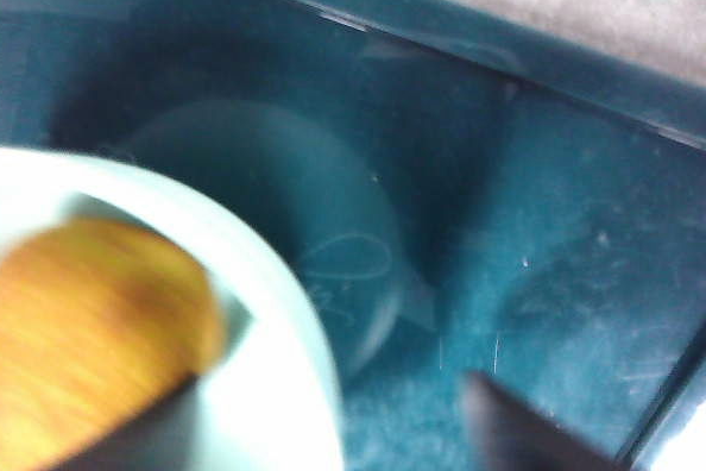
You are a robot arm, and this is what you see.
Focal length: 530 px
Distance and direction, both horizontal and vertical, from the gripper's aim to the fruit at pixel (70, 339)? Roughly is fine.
left: 0.05 m; up: 0.02 m
